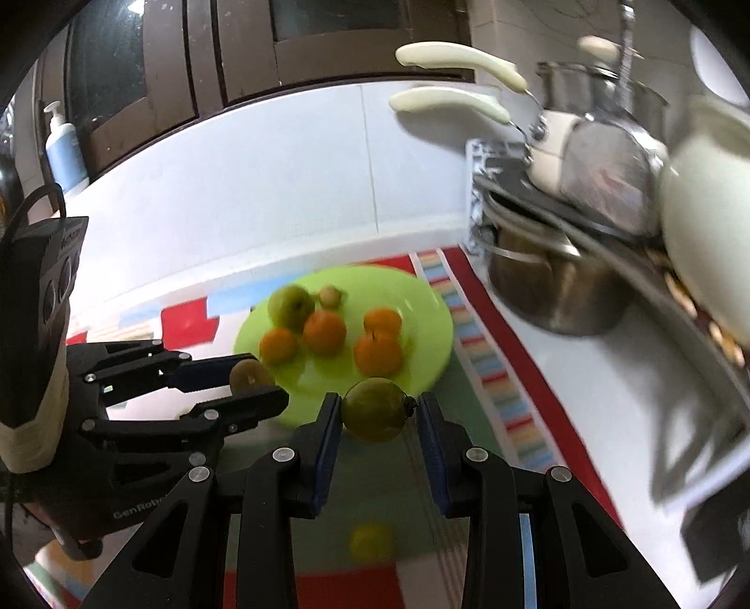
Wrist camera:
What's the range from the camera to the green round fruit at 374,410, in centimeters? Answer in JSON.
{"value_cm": 10.8}
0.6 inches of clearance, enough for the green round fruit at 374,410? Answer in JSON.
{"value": false}
